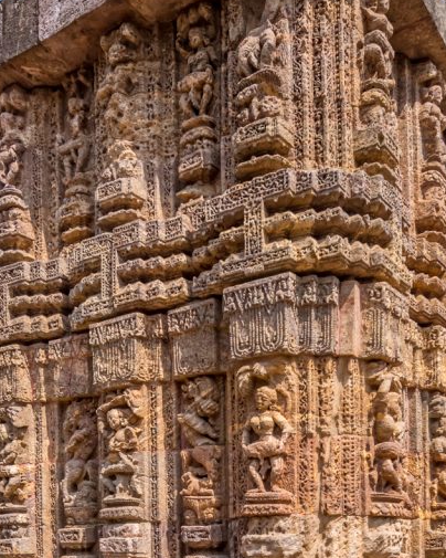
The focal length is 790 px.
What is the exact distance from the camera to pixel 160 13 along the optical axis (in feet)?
15.5

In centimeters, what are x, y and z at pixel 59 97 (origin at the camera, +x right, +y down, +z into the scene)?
(-109, -120, 534)

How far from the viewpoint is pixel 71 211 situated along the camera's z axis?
4872 millimetres

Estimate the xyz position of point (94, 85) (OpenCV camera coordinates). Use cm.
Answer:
(-82, -122, 511)

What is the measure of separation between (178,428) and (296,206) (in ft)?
4.33

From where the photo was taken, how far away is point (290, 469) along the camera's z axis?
11.6ft

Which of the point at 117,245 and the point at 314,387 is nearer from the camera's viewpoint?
the point at 314,387

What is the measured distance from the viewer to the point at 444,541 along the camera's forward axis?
4.47 meters

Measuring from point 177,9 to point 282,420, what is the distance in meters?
2.53

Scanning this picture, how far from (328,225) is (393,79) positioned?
1133mm

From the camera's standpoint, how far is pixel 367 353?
3690 millimetres

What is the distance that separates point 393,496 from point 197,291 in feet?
4.70

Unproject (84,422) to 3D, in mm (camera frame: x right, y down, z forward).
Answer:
(-815, 845, 4564)

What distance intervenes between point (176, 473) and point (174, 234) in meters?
1.28

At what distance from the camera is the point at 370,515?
3590 millimetres

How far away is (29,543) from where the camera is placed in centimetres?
451

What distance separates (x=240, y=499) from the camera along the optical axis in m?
3.75

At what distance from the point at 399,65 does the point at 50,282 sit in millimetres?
2537

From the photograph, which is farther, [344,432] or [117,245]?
[117,245]

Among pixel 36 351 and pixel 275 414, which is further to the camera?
pixel 36 351

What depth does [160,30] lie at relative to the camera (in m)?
4.82
